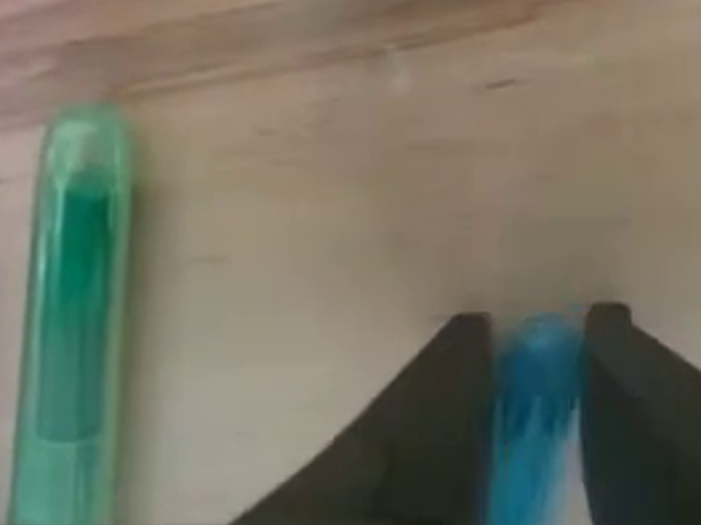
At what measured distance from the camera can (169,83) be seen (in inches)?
3.90

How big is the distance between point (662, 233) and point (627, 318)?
0.011 metres

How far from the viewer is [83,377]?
11.1 cm

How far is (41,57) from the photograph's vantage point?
0.329 feet

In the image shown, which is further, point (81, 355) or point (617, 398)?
point (81, 355)

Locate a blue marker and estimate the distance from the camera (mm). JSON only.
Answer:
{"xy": [526, 489], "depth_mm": 113}

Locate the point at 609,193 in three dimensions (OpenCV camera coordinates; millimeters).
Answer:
(30, -8, 96)

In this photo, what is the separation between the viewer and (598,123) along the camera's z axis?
0.093 metres

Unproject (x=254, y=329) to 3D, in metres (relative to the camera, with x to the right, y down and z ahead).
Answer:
(-0.012, 0.008, 0.111)

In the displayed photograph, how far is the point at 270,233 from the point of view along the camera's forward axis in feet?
0.345

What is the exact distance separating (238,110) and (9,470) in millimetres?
64

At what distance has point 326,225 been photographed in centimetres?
10.4

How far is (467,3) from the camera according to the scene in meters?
0.090

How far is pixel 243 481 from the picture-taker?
4.81 inches

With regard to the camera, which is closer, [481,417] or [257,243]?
[481,417]

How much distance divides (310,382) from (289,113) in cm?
3.6

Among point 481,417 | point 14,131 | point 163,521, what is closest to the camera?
point 481,417
